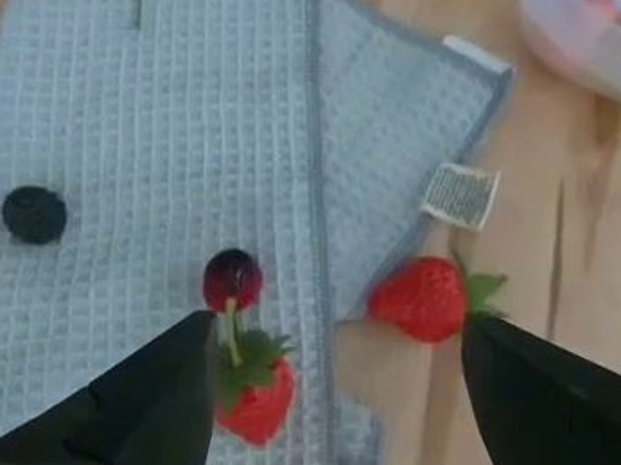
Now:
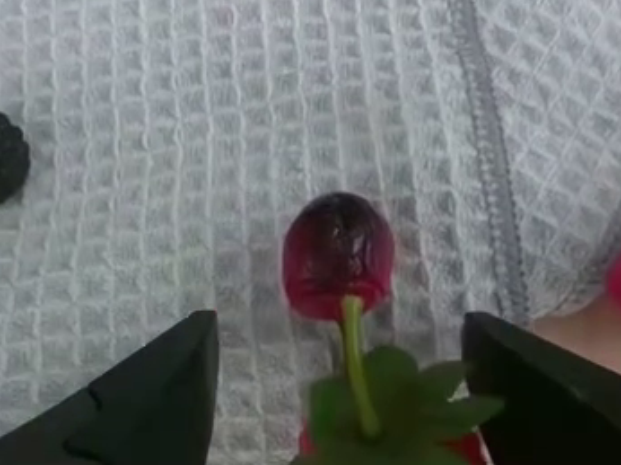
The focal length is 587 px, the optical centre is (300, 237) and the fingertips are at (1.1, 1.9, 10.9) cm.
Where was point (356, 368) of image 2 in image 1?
[231, 334]
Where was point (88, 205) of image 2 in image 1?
[99, 247]
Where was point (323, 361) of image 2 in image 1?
[220, 333]
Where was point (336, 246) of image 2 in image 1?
[229, 276]
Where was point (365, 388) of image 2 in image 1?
[235, 343]
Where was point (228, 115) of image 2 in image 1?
[181, 201]
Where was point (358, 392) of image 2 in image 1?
[231, 345]
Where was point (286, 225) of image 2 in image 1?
[205, 264]
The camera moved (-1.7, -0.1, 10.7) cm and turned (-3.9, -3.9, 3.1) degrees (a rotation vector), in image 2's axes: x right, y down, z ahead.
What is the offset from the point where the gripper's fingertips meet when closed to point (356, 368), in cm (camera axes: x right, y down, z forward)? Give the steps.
Match in image 1: (231, 334)
Lens distortion: small
With the camera's turn undone = (231, 334) rotated by (3.9, 3.9, -3.1) degrees = (276, 295)
Parallax in x = 276 − 356 = -80 px
Pixels from centre = 276 − 300 = -24 px
Depth = (focal length × move right − pixels from centre × move ahead) ÷ parallax = (587 × (-1.7) − (-24) × 10.7) ÷ (-80) = (-997.9 − (-256.8)) ÷ (-80) = -741.1 ÷ (-80) = 9.3 cm
Right of the camera = (x − centre x) × depth ÷ focal length = (356 − 300) × 9.3 ÷ 587 = 0.9 cm
Down from the camera = (y − centre y) × depth ÷ focal length = (368 − 237) × 9.3 ÷ 587 = 2.1 cm
From the fingertips = (right, down, depth) − fingertips = (0.9, 2.1, 9.3) − (1.1, 1.9, 10.9) = (-0.2, 0.2, -1.6) cm
Between the fingers? yes
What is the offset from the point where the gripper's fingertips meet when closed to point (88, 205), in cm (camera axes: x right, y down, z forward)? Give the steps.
Match in image 1: (99, 247)
Lens distortion: small
With the camera's turn undone = (99, 247) rotated by (3.9, 3.9, -3.1) degrees = (142, 217)
Parallax in x = 142 − 88 = 54 px
Pixels from centre = 142 − 300 = -158 px
Depth = (focal length × move right − pixels from centre × move ahead) ÷ parallax = (587 × (-1.7) − (-158) × 10.7) ÷ 54 = (-997.9 − (-1690.6)) ÷ 54 = 692.7 ÷ 54 = 12.8 cm
Right of the camera = (x − centre x) × depth ÷ focal length = (88 − 300) × 12.8 ÷ 587 = -4.6 cm
Down from the camera = (y − centre y) × depth ÷ focal length = (205 − 237) × 12.8 ÷ 587 = -0.7 cm
From the fingertips = (right, down, depth) − fingertips = (-4.6, -0.7, 12.8) − (1.1, 1.9, 10.9) = (-5.7, -2.6, 1.9) cm
Between the fingers? no
